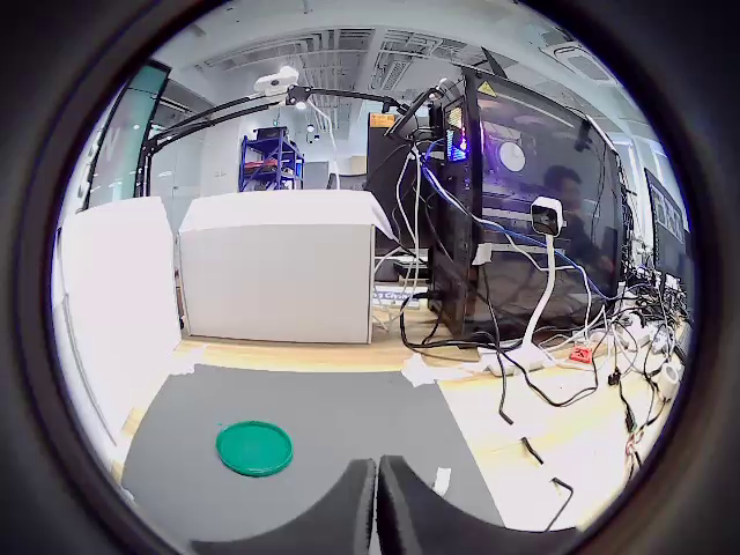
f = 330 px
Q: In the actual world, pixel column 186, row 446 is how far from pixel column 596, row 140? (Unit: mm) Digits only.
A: 881
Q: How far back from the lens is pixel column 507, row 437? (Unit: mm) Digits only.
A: 288
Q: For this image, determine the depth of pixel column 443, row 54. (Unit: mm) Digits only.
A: 2841
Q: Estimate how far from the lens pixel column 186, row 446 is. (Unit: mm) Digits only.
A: 238
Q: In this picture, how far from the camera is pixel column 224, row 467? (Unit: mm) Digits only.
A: 228
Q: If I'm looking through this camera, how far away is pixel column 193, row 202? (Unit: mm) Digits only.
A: 490
